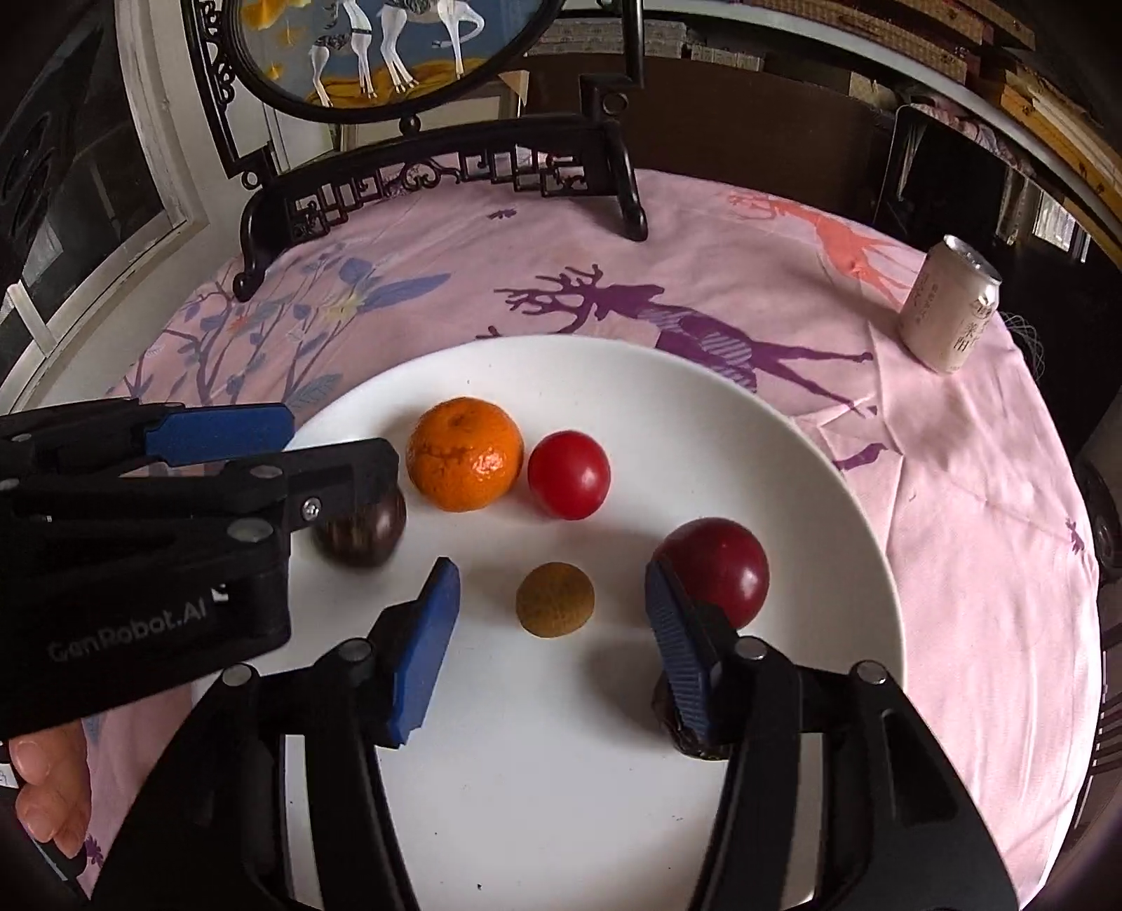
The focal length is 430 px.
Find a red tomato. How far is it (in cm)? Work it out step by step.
Position in the image: (566, 472)
Edges: (569, 430), (569, 519)
Apparent span = 519 - 430 = 89 px
Actual span ≈ 3.2 cm
Depth = focal length · actual span / apparent span = 430 · 3.2 / 89 = 15.5 cm
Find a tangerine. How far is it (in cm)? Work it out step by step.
Position in the image: (465, 444)
Edges: (415, 485), (513, 421)
Apparent span = √((513 - 415)² + (485 - 421)²) = 117 px
Actual span ≈ 4.3 cm
Depth = focal length · actual span / apparent span = 430 · 4.3 / 117 = 15.8 cm
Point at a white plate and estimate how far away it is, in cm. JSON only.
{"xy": [539, 789], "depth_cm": 11.1}
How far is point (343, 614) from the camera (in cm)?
14.6
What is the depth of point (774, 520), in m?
0.15
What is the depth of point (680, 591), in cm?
10.0
